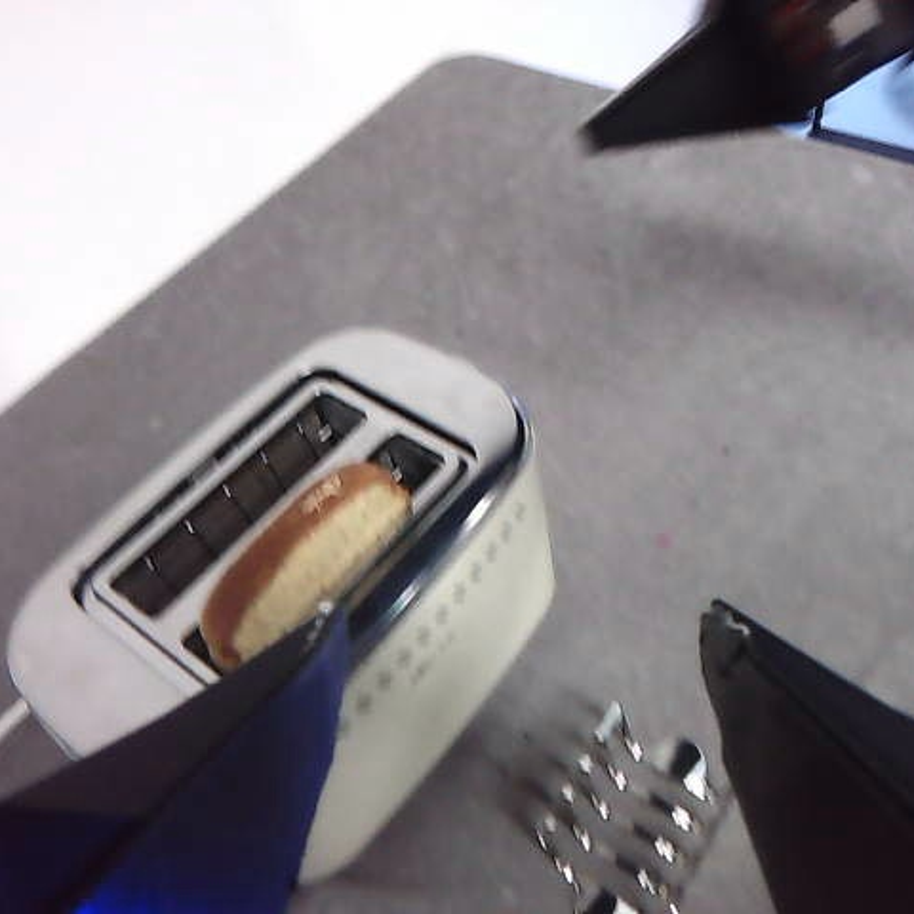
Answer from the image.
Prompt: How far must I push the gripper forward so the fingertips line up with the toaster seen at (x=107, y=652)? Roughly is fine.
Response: 21 centimeters.

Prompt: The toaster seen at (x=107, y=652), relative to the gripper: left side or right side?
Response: Left.

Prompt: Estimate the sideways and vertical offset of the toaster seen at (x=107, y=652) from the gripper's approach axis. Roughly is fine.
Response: 18 centimeters to the left / 14 centimeters down.

